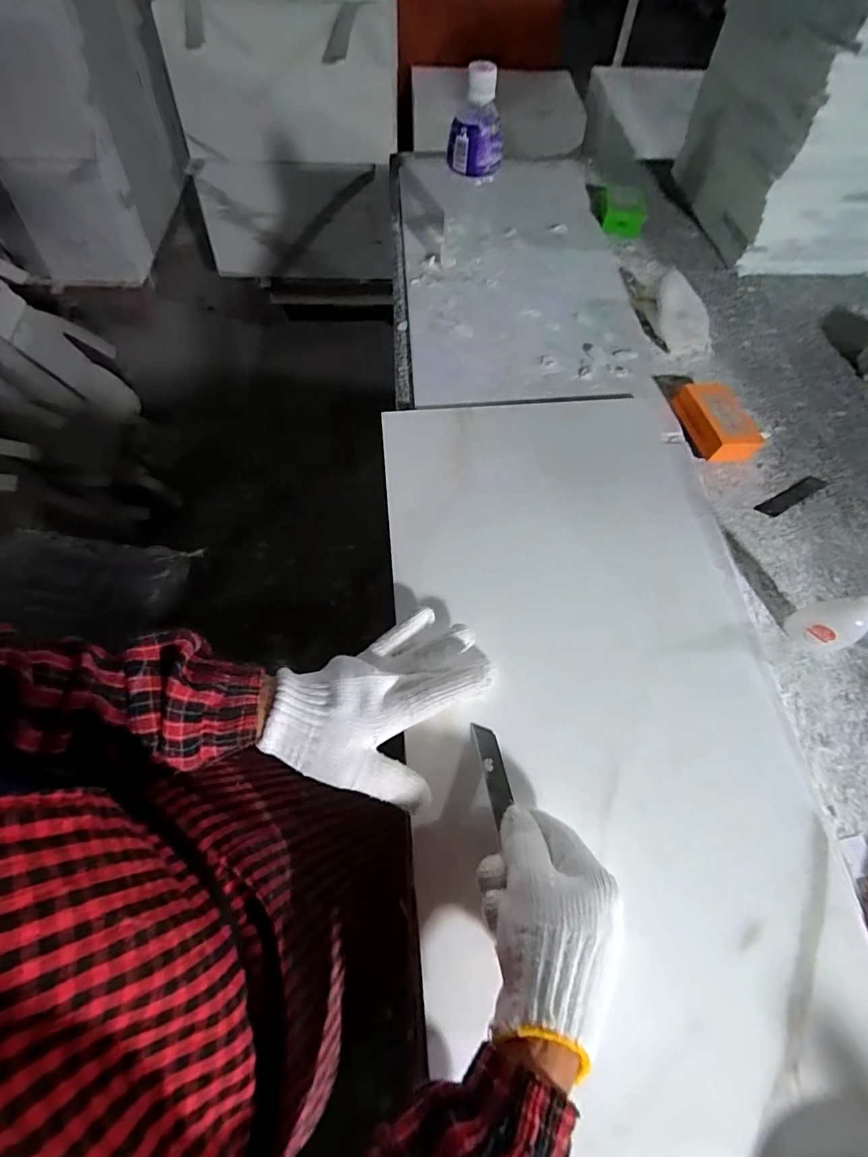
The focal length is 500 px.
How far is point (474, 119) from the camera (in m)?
0.503
